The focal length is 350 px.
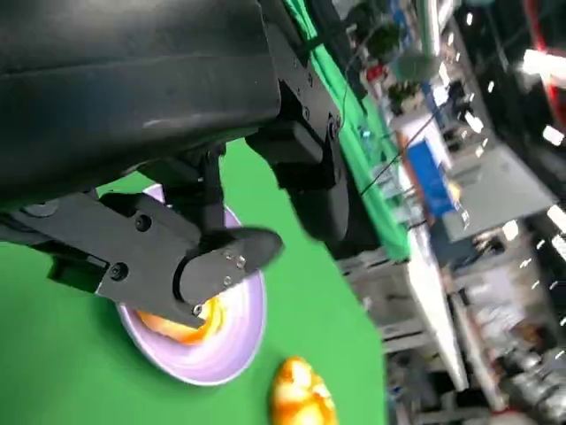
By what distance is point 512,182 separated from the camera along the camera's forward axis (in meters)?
1.309

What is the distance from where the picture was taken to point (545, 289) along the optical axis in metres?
3.719

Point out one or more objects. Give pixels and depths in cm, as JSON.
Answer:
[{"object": "green bench", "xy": [62, 373], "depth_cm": 22.4}, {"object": "lilac plate", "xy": [240, 340], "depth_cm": 37.1}]

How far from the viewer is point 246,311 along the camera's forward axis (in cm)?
39.9

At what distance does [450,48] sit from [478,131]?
1.231 metres

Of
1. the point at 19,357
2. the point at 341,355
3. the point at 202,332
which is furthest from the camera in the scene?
the point at 341,355

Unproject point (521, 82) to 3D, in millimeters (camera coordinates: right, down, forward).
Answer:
(3058, -1723, 4508)

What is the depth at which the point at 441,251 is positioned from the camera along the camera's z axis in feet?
5.150

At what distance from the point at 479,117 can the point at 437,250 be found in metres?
4.115

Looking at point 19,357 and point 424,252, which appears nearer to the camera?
point 19,357

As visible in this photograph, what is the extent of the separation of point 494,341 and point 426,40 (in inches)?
83.12

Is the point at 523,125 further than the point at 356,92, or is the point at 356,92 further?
the point at 523,125

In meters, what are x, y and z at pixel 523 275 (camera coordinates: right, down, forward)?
(2.610, 0.690, 3.824)

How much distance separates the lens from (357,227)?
104.5 cm

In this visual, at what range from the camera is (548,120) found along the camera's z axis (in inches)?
172.34

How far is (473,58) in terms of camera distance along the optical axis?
476.5 centimetres

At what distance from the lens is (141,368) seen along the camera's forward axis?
0.272 m

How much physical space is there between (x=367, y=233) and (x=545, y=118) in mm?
4705
